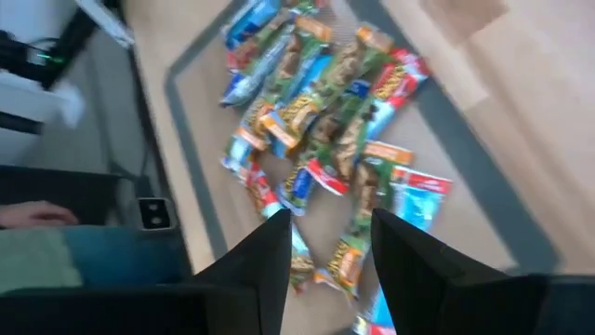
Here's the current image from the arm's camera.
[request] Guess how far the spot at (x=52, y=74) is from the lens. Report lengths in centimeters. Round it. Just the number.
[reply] 62
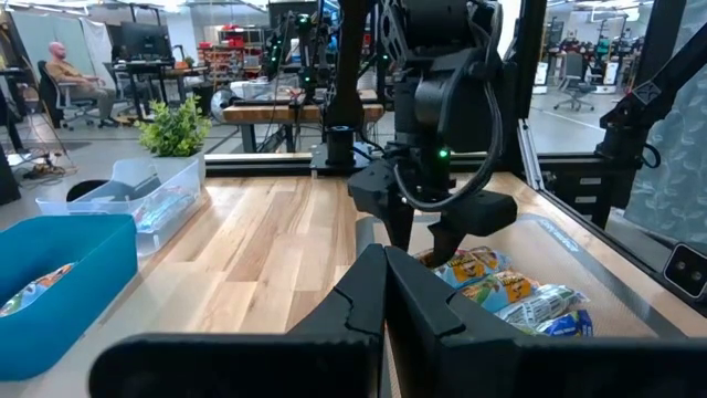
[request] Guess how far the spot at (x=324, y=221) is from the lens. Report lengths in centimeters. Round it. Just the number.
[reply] 57
